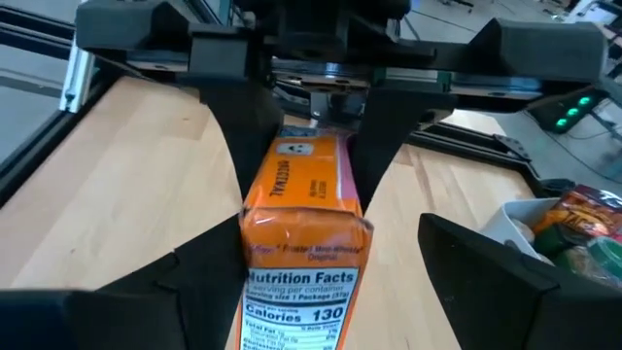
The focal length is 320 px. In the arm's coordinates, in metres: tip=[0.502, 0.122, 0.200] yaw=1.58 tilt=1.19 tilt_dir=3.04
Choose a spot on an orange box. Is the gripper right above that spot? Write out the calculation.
Orange box: pixel (307, 231)
Where the gripper would land: (339, 226)
Gap right in the picture: about -0.014 m
Gap up in the picture: about -0.011 m
Picture right, in the arm's axes = (cos(yaw), sin(yaw)) = (cos(1.58), sin(1.58)) = (-0.009, 1.000)
Picture up, in the arm's axes = (-sin(yaw), cos(yaw)) = (-1.000, -0.009)
Move = gap right * picture right + gap up * picture up = -0.014 * (-0.009, 1.000) + (-0.011) * (-1.000, -0.009) = (0.011, -0.014) m
New position = tip + move = (0.502, 0.122) + (0.011, -0.014) = (0.513, 0.108) m
Length of the move = sqrt(0.011^2 + (-0.014)^2) = 0.018 m
Lined up (within 0.02 m)? 0.018 < 0.02, so yes
